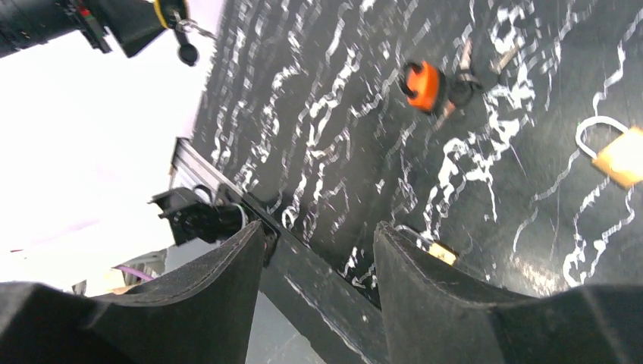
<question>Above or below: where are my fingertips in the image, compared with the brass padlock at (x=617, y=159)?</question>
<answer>Below</answer>
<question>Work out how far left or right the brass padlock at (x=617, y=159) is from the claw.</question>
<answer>237 millimetres right</answer>
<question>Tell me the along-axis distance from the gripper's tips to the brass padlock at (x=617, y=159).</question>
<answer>Around 90 millimetres</answer>
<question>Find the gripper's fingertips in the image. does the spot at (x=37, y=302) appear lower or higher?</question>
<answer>Lower</answer>
